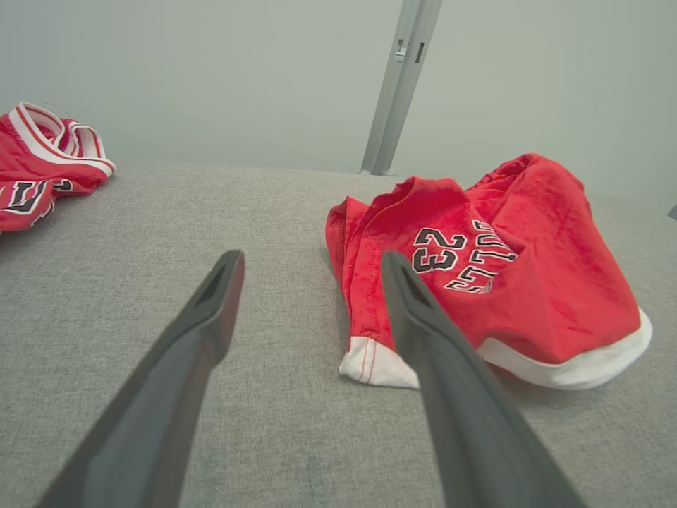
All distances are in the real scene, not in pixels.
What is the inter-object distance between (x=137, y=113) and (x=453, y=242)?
0.615 m

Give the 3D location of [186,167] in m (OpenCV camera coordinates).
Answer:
(-0.172, -0.098, 0.371)

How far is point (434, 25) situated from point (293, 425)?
0.698 meters

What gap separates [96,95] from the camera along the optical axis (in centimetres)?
54.5

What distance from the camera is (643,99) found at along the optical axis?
32.30 inches

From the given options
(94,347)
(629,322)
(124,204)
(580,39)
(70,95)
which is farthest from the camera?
(580,39)

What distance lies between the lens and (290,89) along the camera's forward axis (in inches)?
24.47

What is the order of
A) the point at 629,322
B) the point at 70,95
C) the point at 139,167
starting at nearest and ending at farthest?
the point at 629,322, the point at 139,167, the point at 70,95

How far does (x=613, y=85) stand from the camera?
780 mm

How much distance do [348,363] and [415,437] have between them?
49 millimetres

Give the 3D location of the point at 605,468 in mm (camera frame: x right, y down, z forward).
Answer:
(144, 116, 198)

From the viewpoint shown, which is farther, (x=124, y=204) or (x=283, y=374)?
(x=124, y=204)

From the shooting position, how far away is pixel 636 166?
0.949 meters

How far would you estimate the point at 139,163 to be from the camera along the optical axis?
1.191 ft

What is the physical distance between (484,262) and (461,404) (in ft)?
0.501

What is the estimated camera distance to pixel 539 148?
0.841 metres

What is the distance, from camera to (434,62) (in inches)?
26.10

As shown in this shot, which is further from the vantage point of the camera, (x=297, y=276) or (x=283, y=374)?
(x=297, y=276)

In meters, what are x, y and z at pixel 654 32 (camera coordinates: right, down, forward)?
(0.648, -0.455, 0.722)

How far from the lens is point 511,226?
0.236 m

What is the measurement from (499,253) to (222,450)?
0.583 ft

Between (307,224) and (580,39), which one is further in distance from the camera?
(580,39)

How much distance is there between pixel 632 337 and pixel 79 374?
29.9 cm
